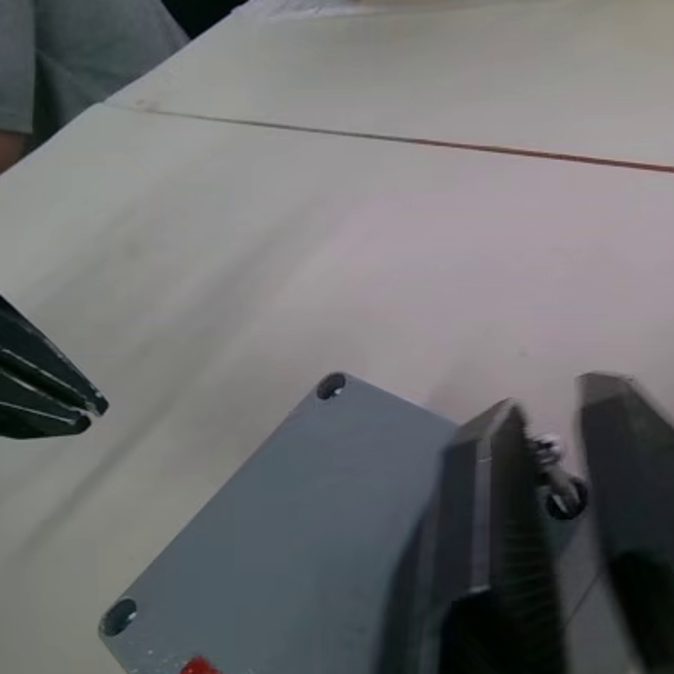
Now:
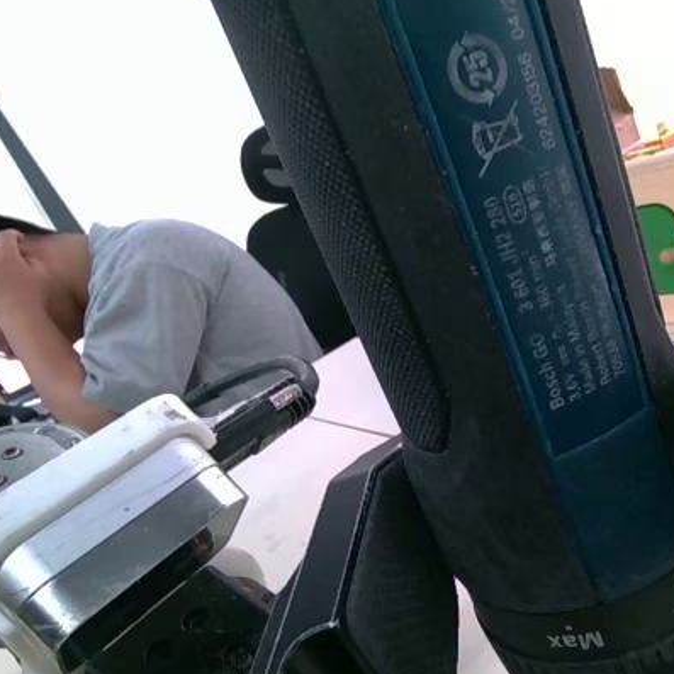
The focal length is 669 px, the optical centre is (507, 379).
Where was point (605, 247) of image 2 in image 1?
moved
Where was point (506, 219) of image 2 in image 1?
out of view
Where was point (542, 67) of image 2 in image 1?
out of view
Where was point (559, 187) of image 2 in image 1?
out of view
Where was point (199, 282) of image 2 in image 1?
out of view
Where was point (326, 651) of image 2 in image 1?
on the gripper
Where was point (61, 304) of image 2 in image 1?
out of view
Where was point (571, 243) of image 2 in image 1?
out of view
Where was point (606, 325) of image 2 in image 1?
out of view
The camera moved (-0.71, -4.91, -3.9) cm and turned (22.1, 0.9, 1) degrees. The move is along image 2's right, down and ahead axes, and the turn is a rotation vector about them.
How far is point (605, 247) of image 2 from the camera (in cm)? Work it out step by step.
In image 1: it moved, so can't triangulate
Depth: about 6.7 cm
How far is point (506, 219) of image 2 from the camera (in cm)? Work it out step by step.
In image 1: out of view, so can't triangulate
Depth: about 6.2 cm
